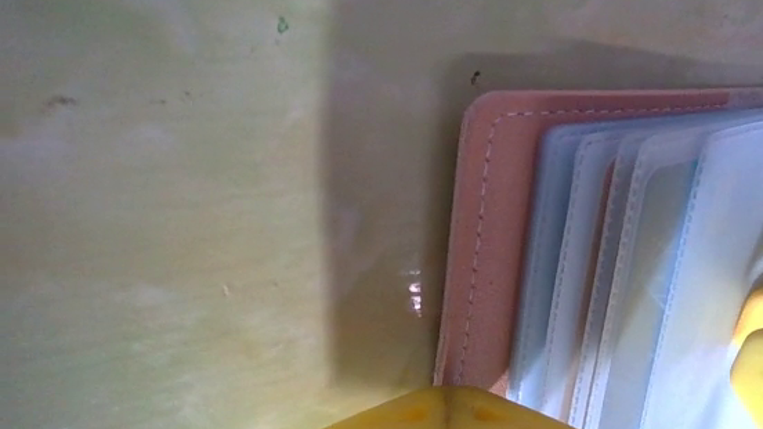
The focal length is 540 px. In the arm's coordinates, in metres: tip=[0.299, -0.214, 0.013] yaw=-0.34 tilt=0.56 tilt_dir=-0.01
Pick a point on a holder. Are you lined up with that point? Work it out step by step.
Holder: at (487, 240)
Where the gripper would land: (448, 381)
Offset right in the image ≈ 0.005 m
Offset up in the image ≈ 0.027 m
Image right, in the arm's axes = (cos(yaw), sin(yaw)) = (cos(-0.34), sin(-0.34)) = (0.943, -0.333)
Image up, in the arm's axes = (-sin(yaw), cos(yaw)) = (0.333, 0.943)
Move = offset right × image right + offset up × image up = 0.005 × (0.943, -0.333) + 0.027 × (0.333, 0.943) = (0.014, 0.024) m
Goal = tip + move = (0.299, -0.214) + (0.014, 0.024) = (0.313, -0.190) m
Length of the move = √(0.014² + 0.024²) = 0.028 m
Lined up (within 0.02 m)? 0.028 ≥ 0.02, so no
